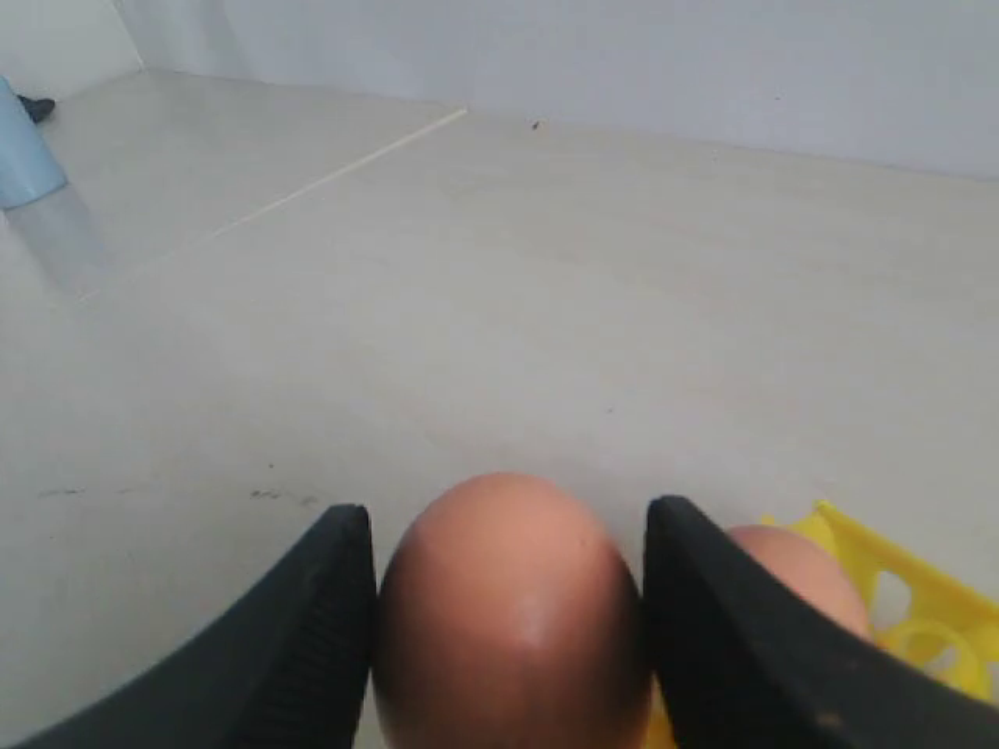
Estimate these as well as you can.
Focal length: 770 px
the tray seen at [923, 612] lateral offset from jaws = Right 9.5 centimetres.
EE vertical move in image to aim at the tray seen at [923, 612] = Down.
remaining TCP advance to the tray seen at [923, 612] = 4.1 centimetres.
Euclidean distance to the brown egg seen at [514, 606] from fingertips = 1.7 centimetres.
